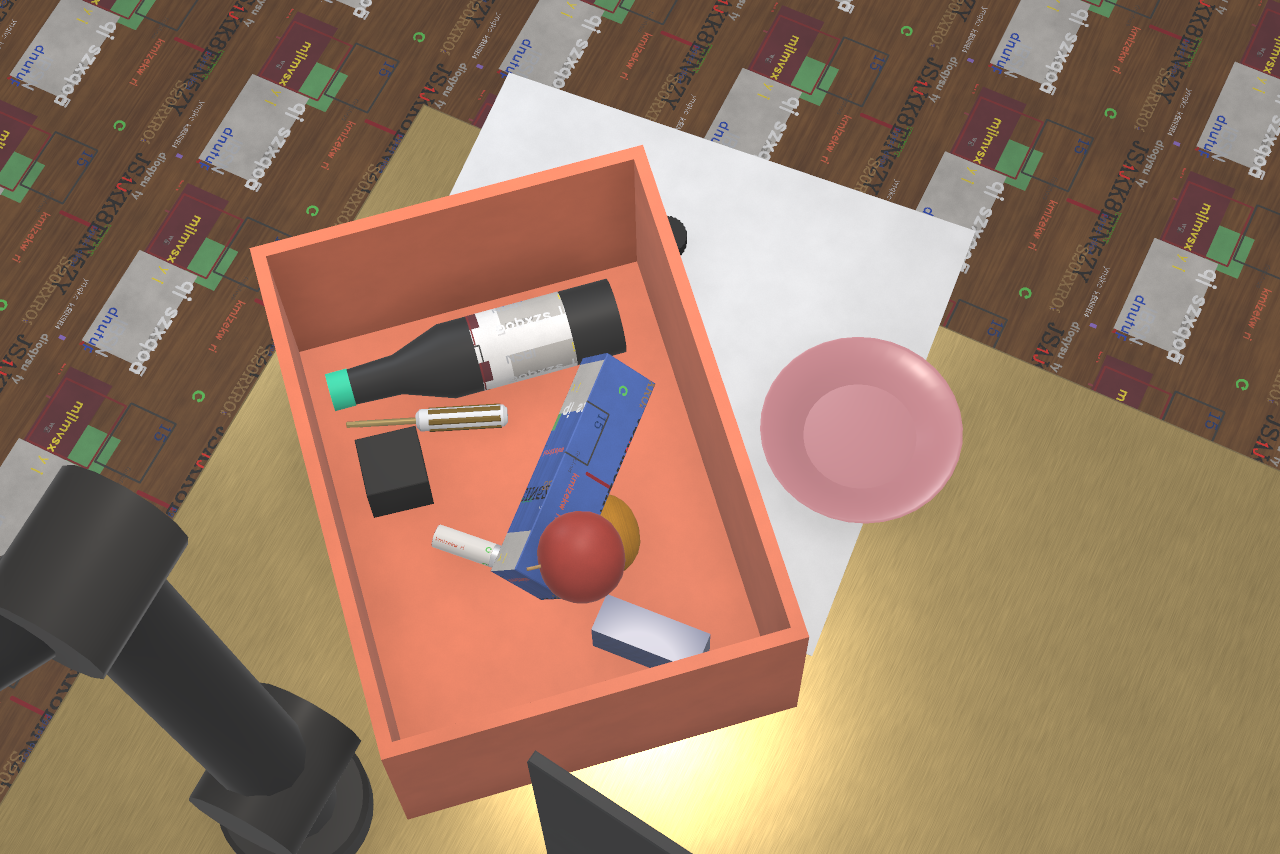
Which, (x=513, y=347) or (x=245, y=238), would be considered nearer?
(x=513, y=347)

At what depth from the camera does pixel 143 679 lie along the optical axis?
1.386 m

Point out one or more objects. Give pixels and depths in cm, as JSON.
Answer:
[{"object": "box", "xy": [575, 462], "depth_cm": 170.1}, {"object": "block", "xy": [645, 634], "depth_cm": 172.1}]

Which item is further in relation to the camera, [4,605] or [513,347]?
[513,347]

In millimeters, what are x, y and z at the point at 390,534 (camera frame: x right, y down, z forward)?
(-192, 83, 1796)

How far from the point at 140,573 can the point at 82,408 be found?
159.8 cm

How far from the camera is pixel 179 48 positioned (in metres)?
3.048

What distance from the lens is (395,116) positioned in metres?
3.004

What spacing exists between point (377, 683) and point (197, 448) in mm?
1295

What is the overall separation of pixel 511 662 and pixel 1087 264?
1380mm

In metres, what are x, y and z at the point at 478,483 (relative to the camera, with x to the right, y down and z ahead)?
(-0.125, 0.044, 1.812)

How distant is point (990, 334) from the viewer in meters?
2.873

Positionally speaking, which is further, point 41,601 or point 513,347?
point 513,347

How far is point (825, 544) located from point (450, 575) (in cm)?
28.8

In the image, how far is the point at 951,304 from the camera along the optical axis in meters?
2.890

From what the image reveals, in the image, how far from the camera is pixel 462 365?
5.880 feet

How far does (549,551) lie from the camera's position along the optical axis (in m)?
1.635

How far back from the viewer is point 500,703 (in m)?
1.743
